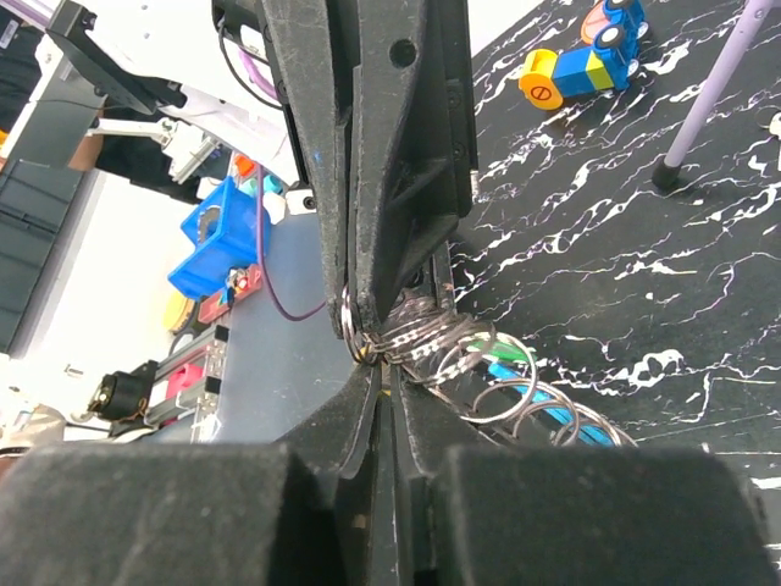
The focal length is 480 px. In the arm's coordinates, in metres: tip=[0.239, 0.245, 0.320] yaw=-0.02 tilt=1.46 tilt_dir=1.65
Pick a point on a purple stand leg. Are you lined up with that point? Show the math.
Purple stand leg: at (712, 94)
Spot straight below the gripper: (671, 494)
Gap right in the picture ≈ 0.124 m
Gap up in the picture ≈ 0.246 m
Picture right, in the arm's axes = (cos(yaw), sin(yaw)) = (cos(-0.02), sin(-0.02)) = (1.000, -0.020)
Picture up, in the arm's axes = (-sin(yaw), cos(yaw)) = (0.020, 1.000)
Move = gap right × picture right + gap up × picture up = 0.124 × (1.000, -0.020) + 0.246 × (0.020, 1.000) = (0.129, 0.244) m
New position = tip + move = (0.239, 0.245) + (0.129, 0.244) = (0.368, 0.489) m
Length of the move = √(0.129² + 0.244²) = 0.276 m
Lined up (within 0.02 m)? 0.276 ≥ 0.02, so no
